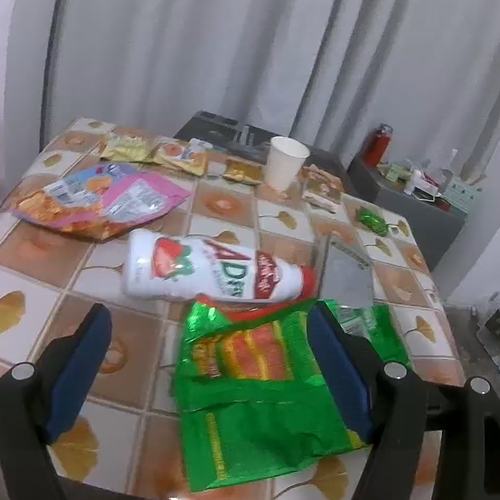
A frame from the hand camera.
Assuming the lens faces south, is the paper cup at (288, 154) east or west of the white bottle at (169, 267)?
west

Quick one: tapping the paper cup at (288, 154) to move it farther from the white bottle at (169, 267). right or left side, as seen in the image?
left

